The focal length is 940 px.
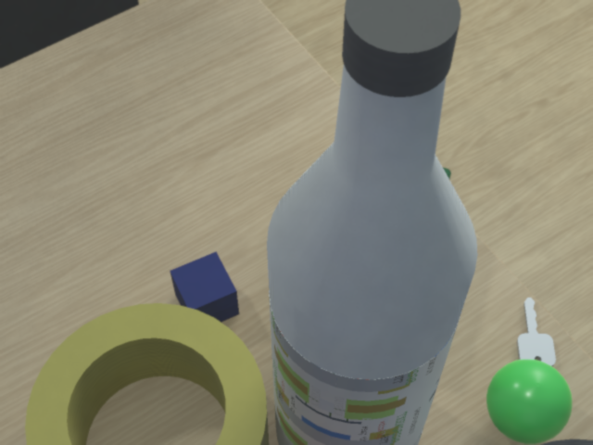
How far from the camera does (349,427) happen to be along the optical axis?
392mm

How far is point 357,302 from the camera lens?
310mm

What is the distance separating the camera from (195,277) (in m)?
0.511

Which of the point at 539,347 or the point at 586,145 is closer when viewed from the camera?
the point at 539,347

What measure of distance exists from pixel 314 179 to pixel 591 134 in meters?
1.392

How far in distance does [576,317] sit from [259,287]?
985 millimetres

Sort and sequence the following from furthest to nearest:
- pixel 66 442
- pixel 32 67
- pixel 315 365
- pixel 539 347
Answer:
pixel 32 67 > pixel 539 347 > pixel 66 442 > pixel 315 365

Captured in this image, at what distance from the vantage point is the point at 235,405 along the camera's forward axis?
45.0 cm

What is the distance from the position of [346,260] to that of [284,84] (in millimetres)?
336

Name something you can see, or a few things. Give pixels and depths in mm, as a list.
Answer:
- bottle [372, 242]: 296 mm
- key [534, 339]: 518 mm

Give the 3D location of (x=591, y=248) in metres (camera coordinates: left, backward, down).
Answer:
(-0.466, -1.477, 0.042)

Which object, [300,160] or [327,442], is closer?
[327,442]

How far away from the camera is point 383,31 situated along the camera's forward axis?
237mm

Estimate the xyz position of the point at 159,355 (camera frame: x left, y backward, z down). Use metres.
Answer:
(0.071, -0.487, 0.069)

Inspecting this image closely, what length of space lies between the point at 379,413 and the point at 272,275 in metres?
0.085

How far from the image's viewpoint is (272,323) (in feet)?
1.216

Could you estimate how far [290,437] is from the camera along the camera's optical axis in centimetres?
44.3

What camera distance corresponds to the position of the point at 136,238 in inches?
21.93
